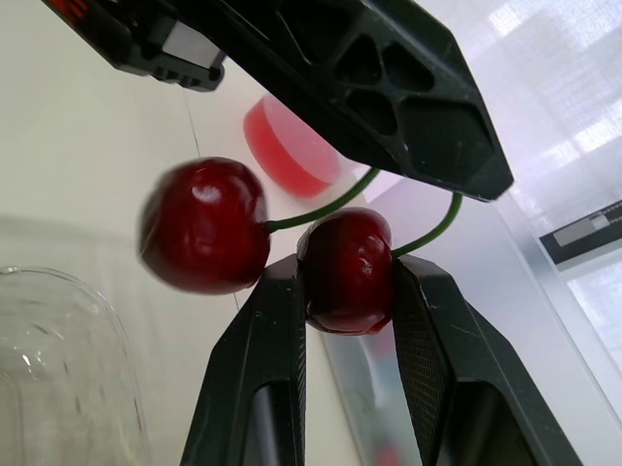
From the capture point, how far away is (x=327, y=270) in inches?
3.42

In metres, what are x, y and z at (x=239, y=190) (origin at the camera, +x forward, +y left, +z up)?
(0.089, 0.017, 0.010)

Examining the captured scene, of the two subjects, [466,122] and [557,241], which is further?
[557,241]

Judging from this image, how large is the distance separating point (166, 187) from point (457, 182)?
0.06 metres

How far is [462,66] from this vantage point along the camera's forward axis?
0.07m

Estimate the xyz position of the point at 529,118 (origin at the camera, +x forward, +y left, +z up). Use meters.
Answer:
(0.691, -0.397, 0.213)

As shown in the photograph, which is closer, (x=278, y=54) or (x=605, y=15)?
(x=278, y=54)

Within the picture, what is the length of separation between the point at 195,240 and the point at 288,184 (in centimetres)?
43.1

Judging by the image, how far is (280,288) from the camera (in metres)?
0.08

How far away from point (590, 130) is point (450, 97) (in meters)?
0.75

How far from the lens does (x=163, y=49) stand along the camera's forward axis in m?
0.09

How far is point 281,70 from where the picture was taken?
67 mm

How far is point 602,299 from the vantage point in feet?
1.99

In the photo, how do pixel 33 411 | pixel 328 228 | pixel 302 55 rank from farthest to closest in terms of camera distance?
1. pixel 33 411
2. pixel 328 228
3. pixel 302 55

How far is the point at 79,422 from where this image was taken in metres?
0.21

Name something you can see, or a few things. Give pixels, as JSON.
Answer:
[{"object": "green stem", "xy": [323, 209]}]

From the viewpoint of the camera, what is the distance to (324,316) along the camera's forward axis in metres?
0.09

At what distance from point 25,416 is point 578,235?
0.74 m
